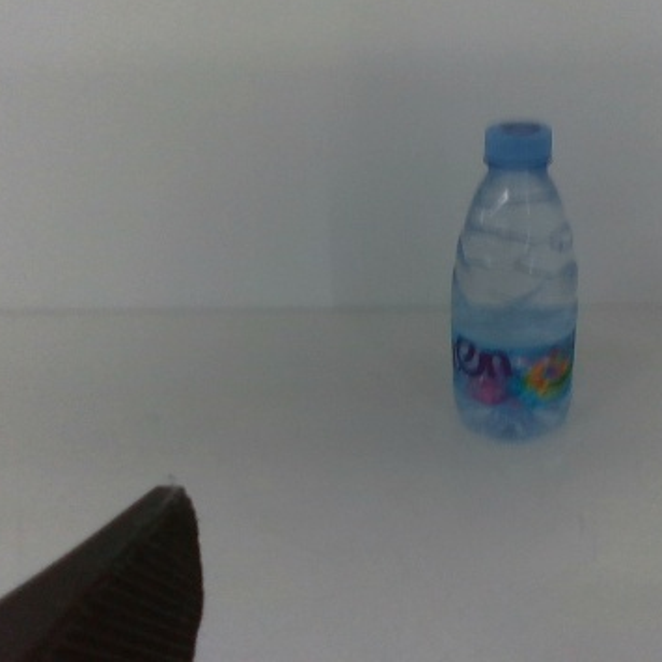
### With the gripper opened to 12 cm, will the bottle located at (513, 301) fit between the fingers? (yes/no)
yes

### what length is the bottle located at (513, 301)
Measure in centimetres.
It measures roughly 16.5 cm.

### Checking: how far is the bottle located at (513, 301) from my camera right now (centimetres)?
Approximately 41.9 cm.

